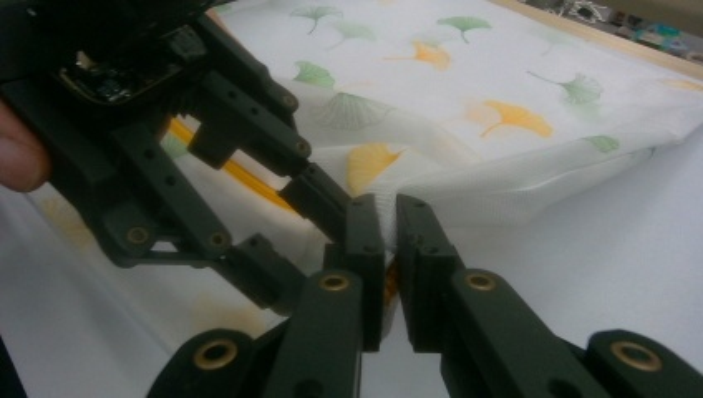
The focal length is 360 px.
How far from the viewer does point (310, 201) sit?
160 millimetres

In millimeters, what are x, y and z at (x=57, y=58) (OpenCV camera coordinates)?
(-96, -46, 117)

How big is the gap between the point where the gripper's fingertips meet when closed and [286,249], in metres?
0.089

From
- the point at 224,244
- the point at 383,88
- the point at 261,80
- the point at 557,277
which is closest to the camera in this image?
the point at 224,244

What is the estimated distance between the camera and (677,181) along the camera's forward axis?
244mm

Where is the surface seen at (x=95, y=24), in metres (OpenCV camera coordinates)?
(-0.081, -0.055, 0.113)

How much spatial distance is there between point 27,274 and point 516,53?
402 millimetres

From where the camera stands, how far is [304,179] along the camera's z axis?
156 millimetres

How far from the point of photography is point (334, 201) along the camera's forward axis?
15.7 cm

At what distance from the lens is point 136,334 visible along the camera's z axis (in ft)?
0.529

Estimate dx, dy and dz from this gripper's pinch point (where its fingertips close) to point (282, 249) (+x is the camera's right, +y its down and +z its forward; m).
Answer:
(-0.044, 0.020, 0.075)

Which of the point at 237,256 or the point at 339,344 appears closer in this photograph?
the point at 339,344

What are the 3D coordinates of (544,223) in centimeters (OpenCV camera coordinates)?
(11.6, 1.5, 21.5)

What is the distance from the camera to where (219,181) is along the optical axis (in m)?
0.214

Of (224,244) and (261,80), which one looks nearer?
(224,244)

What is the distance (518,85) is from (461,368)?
30.3cm

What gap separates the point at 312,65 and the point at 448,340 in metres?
0.286

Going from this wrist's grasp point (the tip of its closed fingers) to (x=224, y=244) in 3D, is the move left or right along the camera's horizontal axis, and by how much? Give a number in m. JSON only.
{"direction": "left", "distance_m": 0.046}

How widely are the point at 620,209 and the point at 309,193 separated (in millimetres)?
200

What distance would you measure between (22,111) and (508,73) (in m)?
0.331

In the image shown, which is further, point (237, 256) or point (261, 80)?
point (261, 80)

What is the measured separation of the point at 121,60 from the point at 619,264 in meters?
0.257

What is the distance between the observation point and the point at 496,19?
15.42 inches

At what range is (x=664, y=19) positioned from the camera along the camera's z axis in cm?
122.0

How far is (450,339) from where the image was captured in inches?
2.82

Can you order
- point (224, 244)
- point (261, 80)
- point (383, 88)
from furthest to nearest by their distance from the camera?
point (383, 88) > point (261, 80) > point (224, 244)

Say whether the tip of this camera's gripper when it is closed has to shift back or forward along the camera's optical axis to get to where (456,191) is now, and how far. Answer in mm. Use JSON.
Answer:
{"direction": "forward", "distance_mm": 38}
